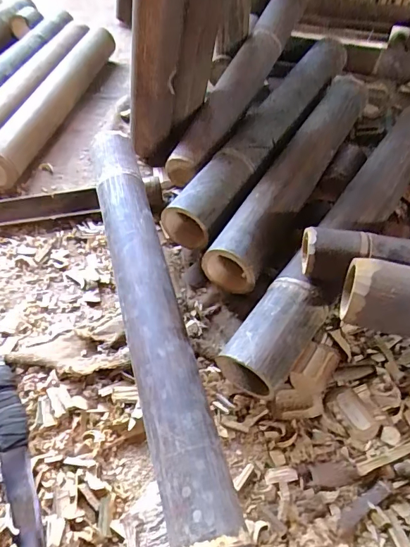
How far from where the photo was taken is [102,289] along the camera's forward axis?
0.629 m

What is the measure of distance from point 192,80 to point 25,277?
0.437 metres

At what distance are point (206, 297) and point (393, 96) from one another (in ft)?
2.116

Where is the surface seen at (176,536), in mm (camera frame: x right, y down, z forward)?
(-23, 210, 350)

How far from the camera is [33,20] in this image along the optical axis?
3.420 ft

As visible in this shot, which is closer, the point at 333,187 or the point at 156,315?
the point at 156,315

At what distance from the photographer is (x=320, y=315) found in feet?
1.694

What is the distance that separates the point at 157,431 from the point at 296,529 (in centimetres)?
18.6

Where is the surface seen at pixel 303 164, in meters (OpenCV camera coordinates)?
(0.150, -0.165, 0.659)

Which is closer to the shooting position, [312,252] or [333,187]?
[312,252]

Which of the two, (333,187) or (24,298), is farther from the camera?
(333,187)

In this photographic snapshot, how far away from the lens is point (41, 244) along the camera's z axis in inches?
27.07

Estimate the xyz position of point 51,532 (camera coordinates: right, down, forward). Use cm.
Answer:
(-15.6, 26.4, 44.5)

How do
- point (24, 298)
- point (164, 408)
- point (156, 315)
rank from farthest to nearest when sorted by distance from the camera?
point (24, 298) > point (156, 315) > point (164, 408)

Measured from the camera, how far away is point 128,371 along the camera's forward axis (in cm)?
54.8

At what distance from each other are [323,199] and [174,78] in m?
0.324

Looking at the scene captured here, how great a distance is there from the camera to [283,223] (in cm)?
61.8

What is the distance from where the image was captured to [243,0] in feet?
2.771

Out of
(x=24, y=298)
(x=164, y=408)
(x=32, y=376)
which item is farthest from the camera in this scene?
(x=24, y=298)

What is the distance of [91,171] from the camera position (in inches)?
31.19

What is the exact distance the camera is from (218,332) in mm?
583

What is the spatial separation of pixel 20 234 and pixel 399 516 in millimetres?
638

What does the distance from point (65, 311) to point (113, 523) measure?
0.279 metres
